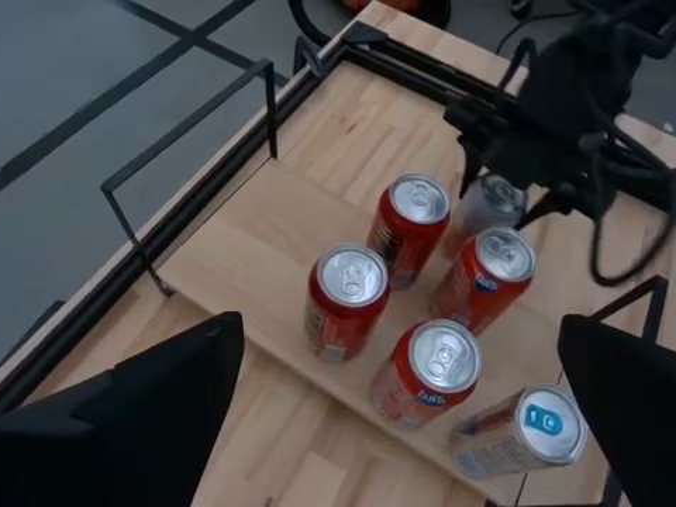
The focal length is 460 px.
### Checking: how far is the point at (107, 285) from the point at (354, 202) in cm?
roughly 30.0 cm

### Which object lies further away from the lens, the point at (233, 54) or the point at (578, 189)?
The point at (233, 54) is further away.

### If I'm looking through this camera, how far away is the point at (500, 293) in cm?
37.3 cm from the camera.

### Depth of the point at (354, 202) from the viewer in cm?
Roughly 59.7 cm from the viewpoint.

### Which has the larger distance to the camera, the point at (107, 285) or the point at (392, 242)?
The point at (107, 285), by depth.

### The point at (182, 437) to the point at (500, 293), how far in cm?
Roughly 33.6 cm.

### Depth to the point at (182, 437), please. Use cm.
Maybe 8.0 cm.

